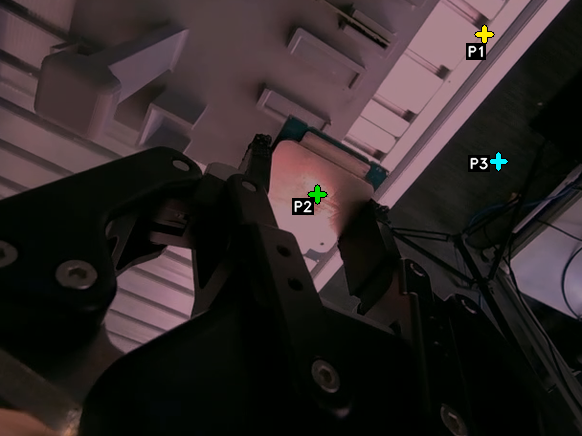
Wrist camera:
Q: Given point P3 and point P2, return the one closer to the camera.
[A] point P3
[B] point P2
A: B
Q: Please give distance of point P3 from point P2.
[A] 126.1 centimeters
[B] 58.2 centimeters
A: A
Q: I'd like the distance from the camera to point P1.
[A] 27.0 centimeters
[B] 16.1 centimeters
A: A
